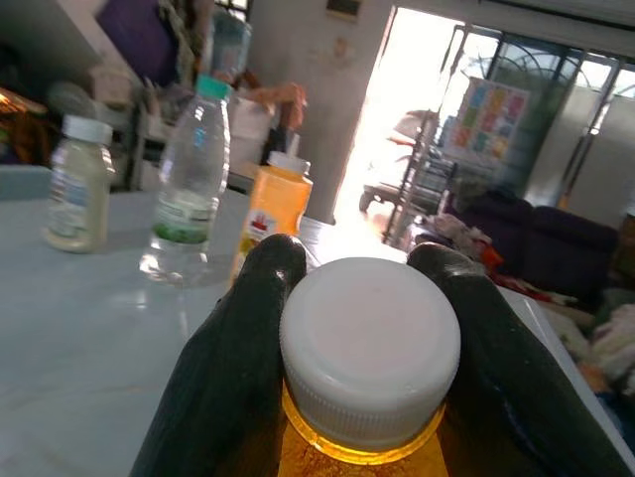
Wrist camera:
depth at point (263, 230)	0.394 m
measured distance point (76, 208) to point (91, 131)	0.081 m
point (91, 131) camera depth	0.404 m
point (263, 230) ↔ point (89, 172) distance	0.192 m
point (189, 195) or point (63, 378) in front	point (63, 378)
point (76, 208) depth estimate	0.419 m
